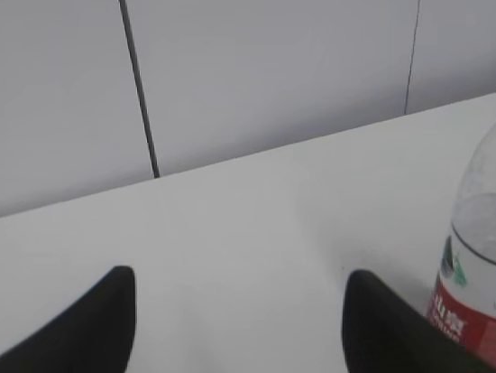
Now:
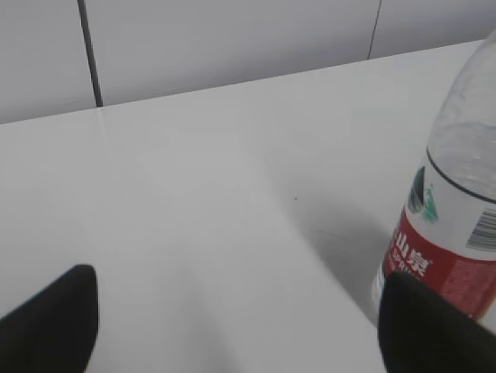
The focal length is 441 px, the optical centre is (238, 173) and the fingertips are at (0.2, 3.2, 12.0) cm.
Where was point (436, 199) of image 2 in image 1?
[463, 266]
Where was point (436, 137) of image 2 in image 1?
[459, 210]
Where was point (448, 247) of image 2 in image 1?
[479, 308]
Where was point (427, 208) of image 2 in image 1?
[456, 273]
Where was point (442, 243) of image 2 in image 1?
[473, 305]
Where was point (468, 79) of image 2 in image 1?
[483, 158]
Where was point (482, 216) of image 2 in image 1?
out of view
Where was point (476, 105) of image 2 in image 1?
[495, 177]
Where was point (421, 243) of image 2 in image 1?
[455, 305]
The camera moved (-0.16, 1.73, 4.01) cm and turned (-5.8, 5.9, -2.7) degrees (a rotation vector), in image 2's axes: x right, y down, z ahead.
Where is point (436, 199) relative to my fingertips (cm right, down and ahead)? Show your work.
In image 1: (463, 266)
Lens distortion: small
With the camera's turn undone = (463, 266) rotated by (5.8, -5.9, 2.7) degrees = (402, 226)
Disparity in x = 402 − 436 = -34 px
Pixels from centre = 402 − 238 = 164 px
Depth = (focal length × move right − pixels from centre × move ahead) ÷ disparity = (441 × (-0.16) − 164 × 4.01) ÷ (-34) = (-70.56 − 657.64) ÷ (-34) = -728.2 ÷ (-34) = 21.4 cm
Right of the camera = (x − centre x) × depth ÷ focal length = (436 − 238) × 21.4 ÷ 441 = 9.6 cm
Down from the camera = (y − centre y) × depth ÷ focal length = (199 − 173) × 21.4 ÷ 441 = 1.3 cm
From the fingertips = (right, down, depth) − fingertips = (9.6, 1.3, 21.4) − (0.2, 3.2, 12.0) = (9.4, -1.9, 9.4) cm
Between the fingers? no
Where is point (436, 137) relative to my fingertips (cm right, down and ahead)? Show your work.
In image 1: (459, 210)
Lens distortion: small
With the camera's turn undone = (459, 210) rotated by (5.8, -5.9, 2.7) degrees = (403, 173)
Disparity in y = 173 − 137 = 36 px
Pixels from centre = 173 − 173 = 0 px
Depth = (focal length × move down − pixels from centre × move ahead) ÷ disparity = (441 × 1.73 − 0 × 4.01) ÷ 36 = (762.93 − 0) ÷ 36 = 762.93 ÷ 36 = 21.2 cm
Right of the camera = (x − centre x) × depth ÷ focal length = (436 − 238) × 21.2 ÷ 441 = 9.5 cm
Down from the camera = (y − centre y) × depth ÷ focal length = (137 − 173) × 21.2 ÷ 441 = -1.7 cm
From the fingertips = (right, down, depth) − fingertips = (9.5, -1.7, 21.2) − (0.2, 3.2, 12.0) = (9.3, -4.9, 9.2) cm
Between the fingers? no
